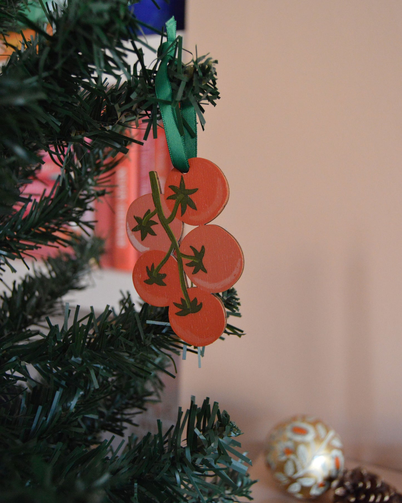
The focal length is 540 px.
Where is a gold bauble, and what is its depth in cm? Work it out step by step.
Position in the image: (304, 456)
Edges: (291, 418), (318, 495)
Apparent size = sqrt((318 - 291)^2 + (495 - 418)^2) = 82 px
True size: about 6.2 cm
Depth = focal length * true size / apparent size = 540 * 6.2 / 82 = 40.8 cm
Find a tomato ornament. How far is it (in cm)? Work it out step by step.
Position in the image: (169, 219)
Edges: (169, 20), (194, 344)
Apparent size = sqrt((194 - 169)^2 + (344 - 20)^2) = 325 px
True size: about 15.6 cm
Depth = focal length * true size / apparent size = 540 * 15.6 / 325 = 25.9 cm
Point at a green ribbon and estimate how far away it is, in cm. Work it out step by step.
Position in the image: (171, 107)
Edges: (167, 21), (185, 172)
Apparent size = sqrt((185 - 167)^2 + (172 - 21)^2) = 152 px
True size: about 6.8 cm
Depth = focal length * true size / apparent size = 540 * 6.8 / 152 = 24.2 cm
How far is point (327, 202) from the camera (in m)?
0.464
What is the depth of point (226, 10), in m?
0.491
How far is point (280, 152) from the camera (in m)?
0.480
